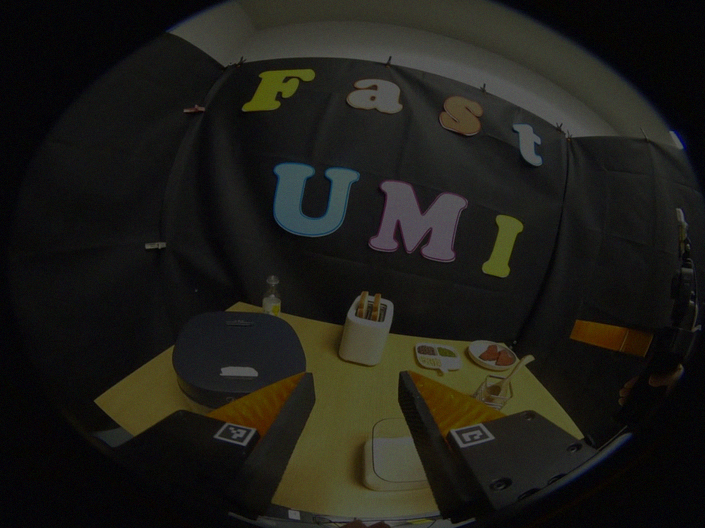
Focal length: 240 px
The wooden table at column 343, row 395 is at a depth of 48.6 cm.
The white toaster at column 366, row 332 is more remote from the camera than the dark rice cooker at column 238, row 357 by 29.3 cm.
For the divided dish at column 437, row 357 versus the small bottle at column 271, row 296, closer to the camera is the divided dish.
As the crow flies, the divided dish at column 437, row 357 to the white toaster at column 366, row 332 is 27.9 cm.
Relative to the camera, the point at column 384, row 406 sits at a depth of 45.7 cm.
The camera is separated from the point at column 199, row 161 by 84.5 cm.
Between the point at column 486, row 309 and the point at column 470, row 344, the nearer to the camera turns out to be the point at column 470, row 344.
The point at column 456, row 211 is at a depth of 85.3 cm.
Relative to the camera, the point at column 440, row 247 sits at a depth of 88.9 cm.
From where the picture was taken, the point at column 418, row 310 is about 94.4 cm away.
